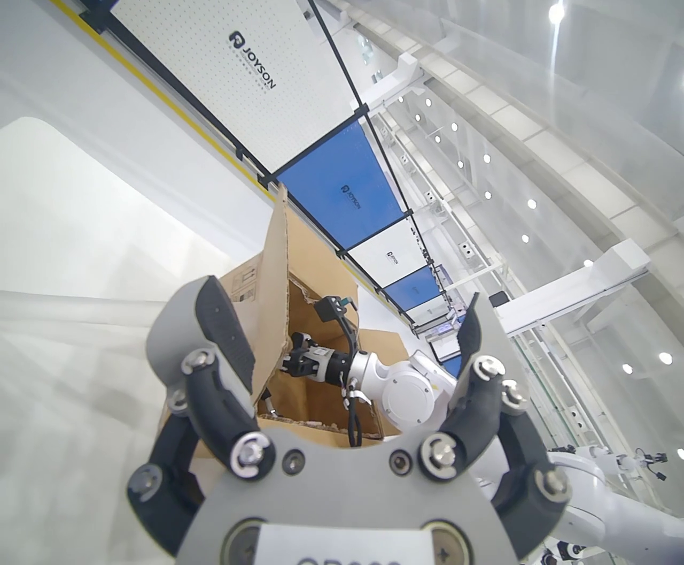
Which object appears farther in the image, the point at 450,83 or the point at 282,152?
the point at 450,83

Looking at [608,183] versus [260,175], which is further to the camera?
[608,183]

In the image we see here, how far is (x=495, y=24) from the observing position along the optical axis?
5.810 m

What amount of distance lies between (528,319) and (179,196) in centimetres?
730.2

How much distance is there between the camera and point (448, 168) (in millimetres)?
8676

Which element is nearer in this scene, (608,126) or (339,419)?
(339,419)

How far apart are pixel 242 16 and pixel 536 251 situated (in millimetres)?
8705

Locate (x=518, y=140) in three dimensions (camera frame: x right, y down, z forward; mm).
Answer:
(4635, -3900, 6749)

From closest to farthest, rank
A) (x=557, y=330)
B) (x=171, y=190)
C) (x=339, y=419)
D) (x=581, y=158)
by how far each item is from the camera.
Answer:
(x=339, y=419) → (x=171, y=190) → (x=581, y=158) → (x=557, y=330)

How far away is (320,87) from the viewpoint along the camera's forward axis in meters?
1.918

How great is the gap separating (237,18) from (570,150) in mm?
8067

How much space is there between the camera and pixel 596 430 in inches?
249.58

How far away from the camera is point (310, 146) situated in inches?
89.26

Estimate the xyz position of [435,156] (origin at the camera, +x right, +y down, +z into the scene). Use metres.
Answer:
(3.015, -4.373, 8.755)

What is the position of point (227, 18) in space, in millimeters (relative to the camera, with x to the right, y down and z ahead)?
(-759, -1648, 1469)

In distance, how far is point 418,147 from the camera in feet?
28.673

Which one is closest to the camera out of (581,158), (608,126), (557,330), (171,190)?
(171,190)

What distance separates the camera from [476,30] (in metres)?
6.335

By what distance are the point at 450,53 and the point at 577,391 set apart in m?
10.761

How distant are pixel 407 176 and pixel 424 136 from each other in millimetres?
1876

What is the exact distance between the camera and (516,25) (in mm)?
5384

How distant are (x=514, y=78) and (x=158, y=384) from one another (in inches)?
372.33

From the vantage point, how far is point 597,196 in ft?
18.421
